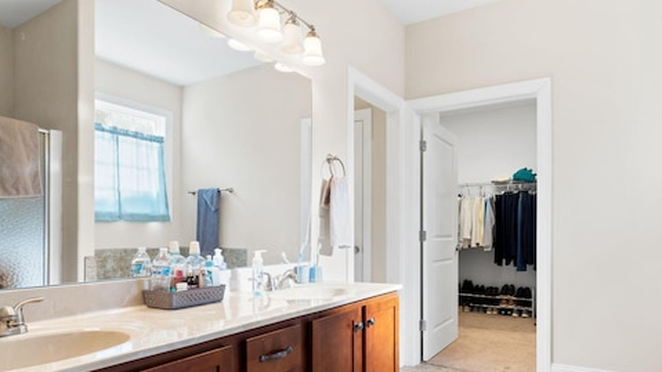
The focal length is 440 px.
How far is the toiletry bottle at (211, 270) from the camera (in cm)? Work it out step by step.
Opposite edges: (212, 254), (212, 285)
Actual size ≈ 12.7 cm
Apparent size = 285 - 254 = 31 px
Distance = focal length · actual size / apparent size = 440 · 12.7 / 31 = 180.3 cm
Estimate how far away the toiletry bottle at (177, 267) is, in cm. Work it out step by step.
Opposite edges: (173, 240), (178, 285)
Actual size ≈ 17.1 cm
Apparent size = √((178 - 173)² + (285 - 240)²) = 45 px
Distance = focal length · actual size / apparent size = 440 · 17.1 / 45 = 167.2 cm
